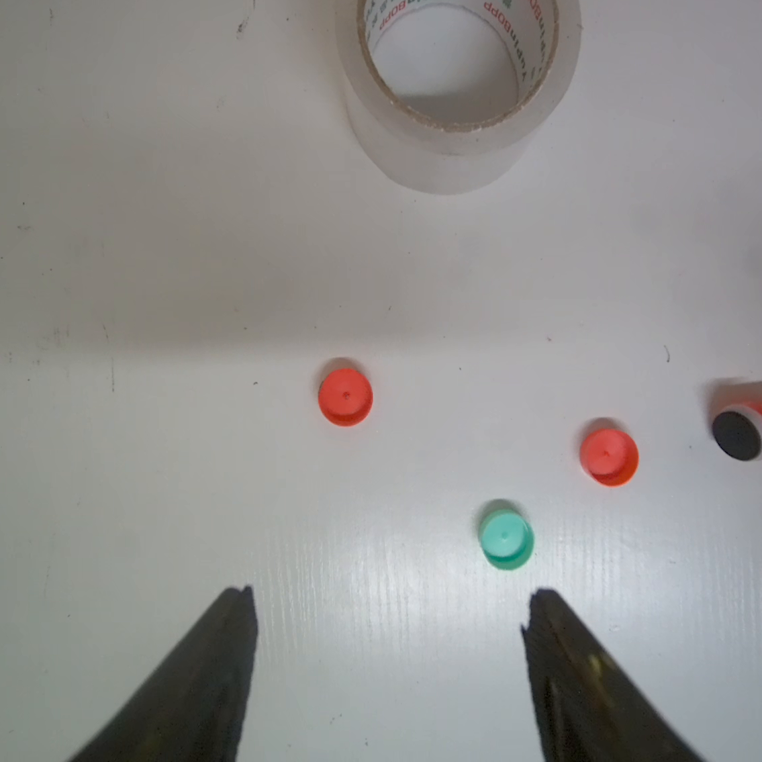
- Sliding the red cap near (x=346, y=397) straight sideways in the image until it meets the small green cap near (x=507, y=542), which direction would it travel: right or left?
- Right
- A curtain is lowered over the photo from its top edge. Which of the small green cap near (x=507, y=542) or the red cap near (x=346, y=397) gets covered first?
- The red cap
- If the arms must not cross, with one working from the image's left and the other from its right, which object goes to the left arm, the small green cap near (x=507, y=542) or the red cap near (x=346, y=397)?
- The red cap
